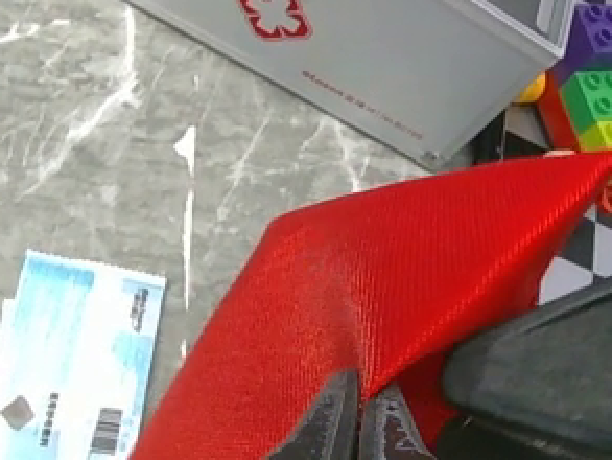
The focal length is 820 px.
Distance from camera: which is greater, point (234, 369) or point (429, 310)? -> point (234, 369)
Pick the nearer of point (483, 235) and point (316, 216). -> point (483, 235)
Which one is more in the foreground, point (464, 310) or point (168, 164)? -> point (464, 310)
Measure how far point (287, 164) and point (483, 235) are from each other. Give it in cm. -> approx. 28.8 cm
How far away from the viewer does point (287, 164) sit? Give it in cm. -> approx. 44.1 cm
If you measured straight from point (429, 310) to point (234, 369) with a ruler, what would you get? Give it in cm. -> approx. 5.7 cm
